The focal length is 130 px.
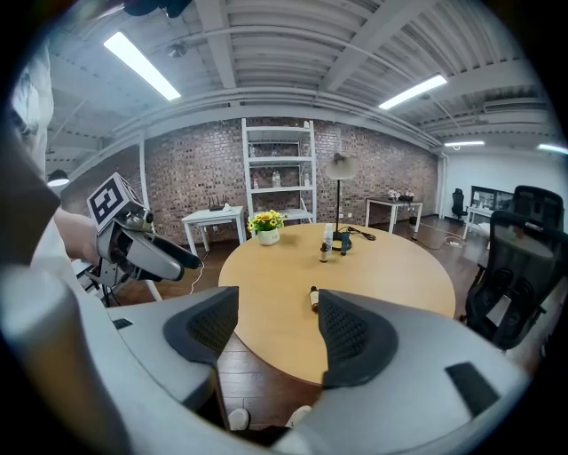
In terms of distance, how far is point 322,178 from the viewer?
2587 millimetres

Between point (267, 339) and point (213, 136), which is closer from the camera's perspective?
point (267, 339)

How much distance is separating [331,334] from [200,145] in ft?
9.674

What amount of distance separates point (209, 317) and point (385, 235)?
3.202 ft

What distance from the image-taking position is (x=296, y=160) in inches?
71.47

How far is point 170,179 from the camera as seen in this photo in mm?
2118

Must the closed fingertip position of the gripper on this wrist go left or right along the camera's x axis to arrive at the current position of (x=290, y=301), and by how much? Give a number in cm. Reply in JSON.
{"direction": "right", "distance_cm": 3.4}

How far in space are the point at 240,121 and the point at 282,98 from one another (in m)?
0.859

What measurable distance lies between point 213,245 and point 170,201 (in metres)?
1.257

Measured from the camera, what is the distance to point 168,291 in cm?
127.5

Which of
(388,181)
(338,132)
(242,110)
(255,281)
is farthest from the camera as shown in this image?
(388,181)

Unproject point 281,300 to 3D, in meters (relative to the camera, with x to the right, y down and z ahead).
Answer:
(0.001, 0.226, 0.357)

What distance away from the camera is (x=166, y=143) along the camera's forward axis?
6.297 feet

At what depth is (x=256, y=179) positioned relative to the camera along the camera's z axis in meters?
1.988

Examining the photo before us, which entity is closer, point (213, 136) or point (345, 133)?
point (213, 136)

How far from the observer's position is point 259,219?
0.709m

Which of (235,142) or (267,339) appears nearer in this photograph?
(267,339)

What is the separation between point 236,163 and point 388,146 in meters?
3.710

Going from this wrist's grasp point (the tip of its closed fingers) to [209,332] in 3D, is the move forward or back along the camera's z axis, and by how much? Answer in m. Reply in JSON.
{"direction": "back", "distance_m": 0.055}

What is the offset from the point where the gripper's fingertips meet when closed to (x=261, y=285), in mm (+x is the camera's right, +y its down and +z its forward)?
(-60, 158, 317)

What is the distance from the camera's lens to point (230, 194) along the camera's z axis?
239.2 cm

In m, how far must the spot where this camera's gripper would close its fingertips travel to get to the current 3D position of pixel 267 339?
0.247

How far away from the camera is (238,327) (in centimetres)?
27.1

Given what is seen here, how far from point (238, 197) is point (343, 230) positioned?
6.765ft

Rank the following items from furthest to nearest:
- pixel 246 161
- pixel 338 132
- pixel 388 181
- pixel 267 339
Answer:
pixel 388 181 > pixel 338 132 > pixel 246 161 > pixel 267 339

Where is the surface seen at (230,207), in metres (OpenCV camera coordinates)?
(-0.745, -0.223, 1.882)

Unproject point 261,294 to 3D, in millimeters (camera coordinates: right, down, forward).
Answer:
(-62, 222, 383)
